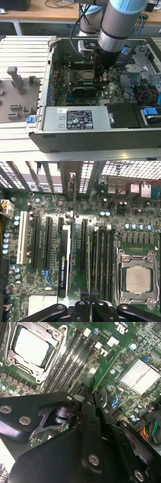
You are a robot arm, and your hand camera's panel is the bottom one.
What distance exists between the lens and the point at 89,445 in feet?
0.24

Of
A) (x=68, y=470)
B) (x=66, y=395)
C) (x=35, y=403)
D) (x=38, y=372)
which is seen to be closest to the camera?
(x=68, y=470)

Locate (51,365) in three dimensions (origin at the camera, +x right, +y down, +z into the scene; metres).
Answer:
(-0.046, -0.058, 0.209)

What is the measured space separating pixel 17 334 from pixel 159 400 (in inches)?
9.59

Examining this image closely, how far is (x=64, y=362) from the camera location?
8.02 inches

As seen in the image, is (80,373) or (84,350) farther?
(80,373)

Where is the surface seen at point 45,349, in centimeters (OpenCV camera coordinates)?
(-5.1, -7.7, 19.1)

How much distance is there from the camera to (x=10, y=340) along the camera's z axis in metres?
0.19

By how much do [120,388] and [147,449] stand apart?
132mm

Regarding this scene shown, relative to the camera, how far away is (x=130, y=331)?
175 millimetres

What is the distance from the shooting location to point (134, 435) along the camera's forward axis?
0.363 feet

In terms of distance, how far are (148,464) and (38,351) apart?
0.19 m

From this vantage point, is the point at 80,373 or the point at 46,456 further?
the point at 80,373

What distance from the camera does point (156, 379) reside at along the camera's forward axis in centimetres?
19.4

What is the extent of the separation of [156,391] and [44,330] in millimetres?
196

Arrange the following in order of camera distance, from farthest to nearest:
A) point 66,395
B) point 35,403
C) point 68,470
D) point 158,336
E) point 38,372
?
point 38,372 → point 158,336 → point 66,395 → point 35,403 → point 68,470

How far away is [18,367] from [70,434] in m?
0.18

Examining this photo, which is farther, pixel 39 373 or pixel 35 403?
pixel 39 373

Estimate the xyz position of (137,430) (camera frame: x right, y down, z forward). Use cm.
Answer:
(10.2, 4.9, 23.5)

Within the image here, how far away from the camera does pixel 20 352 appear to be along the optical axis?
0.20 m

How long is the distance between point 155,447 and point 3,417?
20.4 cm

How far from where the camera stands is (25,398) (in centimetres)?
8.9

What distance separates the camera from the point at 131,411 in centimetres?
24.4
